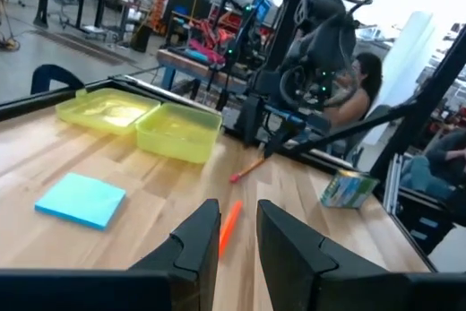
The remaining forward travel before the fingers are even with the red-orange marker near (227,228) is 24 centimeters.
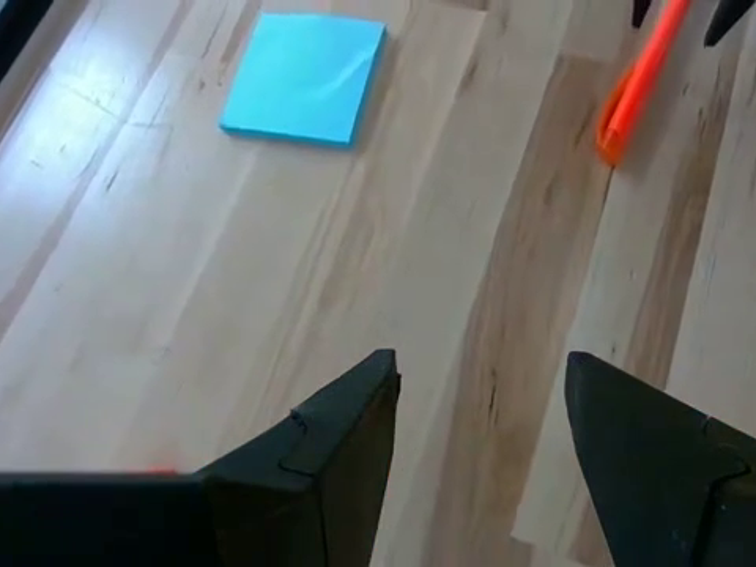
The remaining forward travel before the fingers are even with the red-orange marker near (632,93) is 17 centimeters.
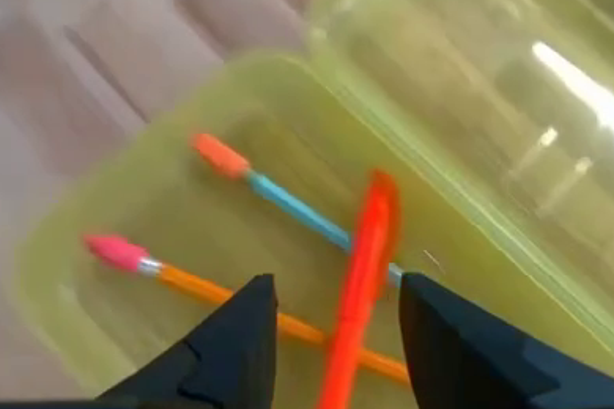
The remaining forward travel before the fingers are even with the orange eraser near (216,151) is 12 centimeters.
